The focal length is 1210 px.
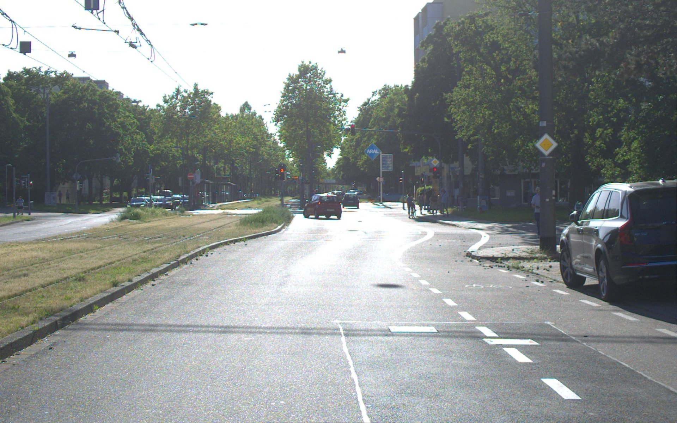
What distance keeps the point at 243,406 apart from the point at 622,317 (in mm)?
8032

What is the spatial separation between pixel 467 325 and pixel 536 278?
341 inches

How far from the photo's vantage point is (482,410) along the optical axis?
332 inches

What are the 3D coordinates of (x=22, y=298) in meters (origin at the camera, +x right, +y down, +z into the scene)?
(-4.12, 1.19, 15.87)

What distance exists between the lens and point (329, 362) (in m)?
10.9

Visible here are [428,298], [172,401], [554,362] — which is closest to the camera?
[172,401]

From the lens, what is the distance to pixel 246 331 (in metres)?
13.3

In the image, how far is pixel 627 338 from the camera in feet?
42.7

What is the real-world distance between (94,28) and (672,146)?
3136 centimetres

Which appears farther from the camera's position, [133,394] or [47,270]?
[47,270]

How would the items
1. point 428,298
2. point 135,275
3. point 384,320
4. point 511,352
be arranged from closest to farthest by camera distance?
point 511,352 → point 384,320 → point 428,298 → point 135,275

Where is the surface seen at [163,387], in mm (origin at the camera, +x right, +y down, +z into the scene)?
(-1347, 1394, 9398)

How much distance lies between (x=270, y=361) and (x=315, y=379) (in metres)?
1.24

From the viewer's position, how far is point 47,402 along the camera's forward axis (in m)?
8.66

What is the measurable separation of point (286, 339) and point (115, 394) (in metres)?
3.62

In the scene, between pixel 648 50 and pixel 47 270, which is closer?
pixel 47 270

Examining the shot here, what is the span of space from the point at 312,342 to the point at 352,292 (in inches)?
255

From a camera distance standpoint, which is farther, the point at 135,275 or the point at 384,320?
the point at 135,275

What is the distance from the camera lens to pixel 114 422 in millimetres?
7919

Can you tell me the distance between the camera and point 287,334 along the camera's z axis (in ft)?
42.8

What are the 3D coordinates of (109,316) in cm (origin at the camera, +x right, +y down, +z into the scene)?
(-278, 133, 1484)

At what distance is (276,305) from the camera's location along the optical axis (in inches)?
646

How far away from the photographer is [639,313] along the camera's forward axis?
15.8 metres
